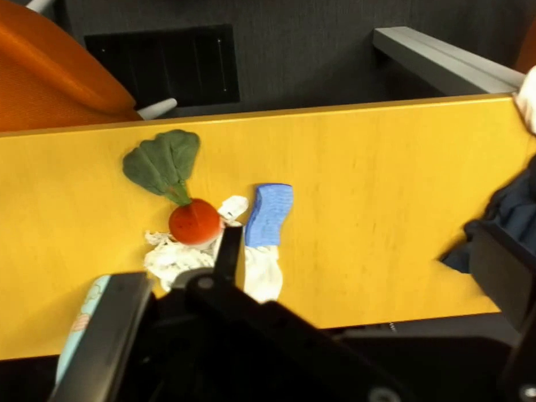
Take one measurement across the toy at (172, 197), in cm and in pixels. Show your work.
True size ≈ 16.4 cm
Opposite edges: (156, 137), (185, 244)
Apparent size = sqrt((185 - 156)^2 + (244 - 137)^2) = 111 px
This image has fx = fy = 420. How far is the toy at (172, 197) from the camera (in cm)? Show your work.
Distance from the camera = focal length * true size / apparent size = 420 * 16.4 / 111 = 62.1 cm
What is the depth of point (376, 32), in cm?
123.3
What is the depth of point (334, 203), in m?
0.71
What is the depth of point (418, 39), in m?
1.04
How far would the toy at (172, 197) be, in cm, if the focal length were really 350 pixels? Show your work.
Distance from the camera = focal length * true size / apparent size = 350 * 16.4 / 111 = 51.7 cm
